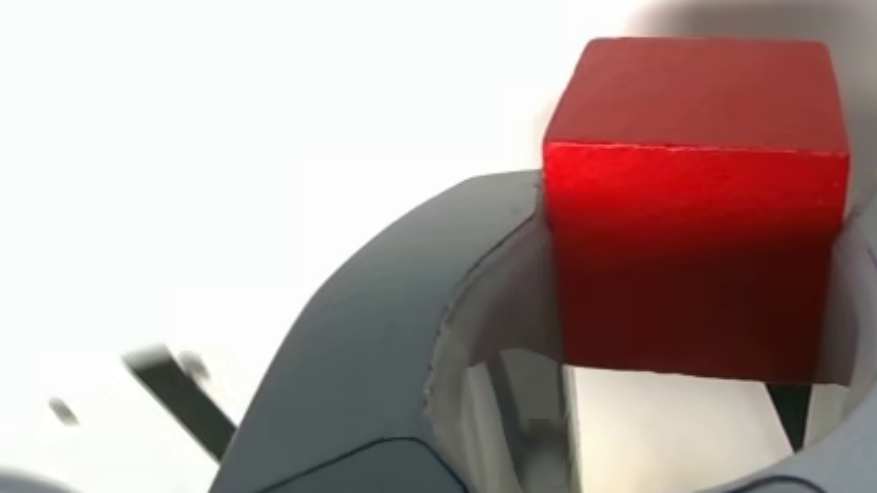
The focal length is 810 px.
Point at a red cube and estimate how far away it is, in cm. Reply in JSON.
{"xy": [696, 151], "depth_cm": 9.9}
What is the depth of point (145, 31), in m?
0.194
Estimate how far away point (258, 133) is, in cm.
20.5
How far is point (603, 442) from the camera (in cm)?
25.2
